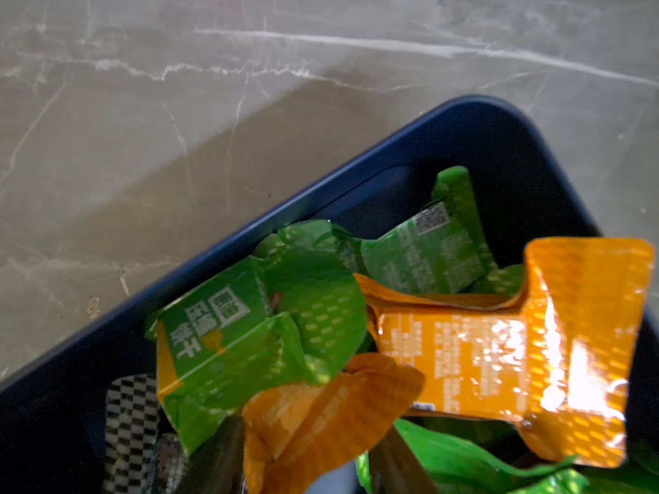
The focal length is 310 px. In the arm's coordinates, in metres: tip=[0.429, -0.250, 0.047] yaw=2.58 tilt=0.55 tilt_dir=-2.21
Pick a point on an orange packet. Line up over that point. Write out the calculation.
Orange packet: pixel (336, 399)
Spot straight below the gripper: (301, 435)
Gap right in the picture ≈ 0.009 m
Gap up in the picture ≈ 0.012 m
Picture right, in the arm's axes = (cos(yaw), sin(yaw)) = (cos(2.58), sin(2.58)) = (-0.846, 0.533)
Picture up, in the arm's axes = (-sin(yaw), cos(yaw)) = (-0.533, -0.846)
Move = gap right × picture right + gap up × picture up = 0.009 × (-0.846, 0.533) + 0.012 × (-0.533, -0.846) = (-0.014, -0.005) m
New position = tip + move = (0.429, -0.250) + (-0.014, -0.005) = (0.415, -0.255) m
Length of the move = √((-0.014)² + (-0.005)²) = 0.015 m
Already lined up (within 0.02 m)? 0.015 < 0.02, so yes
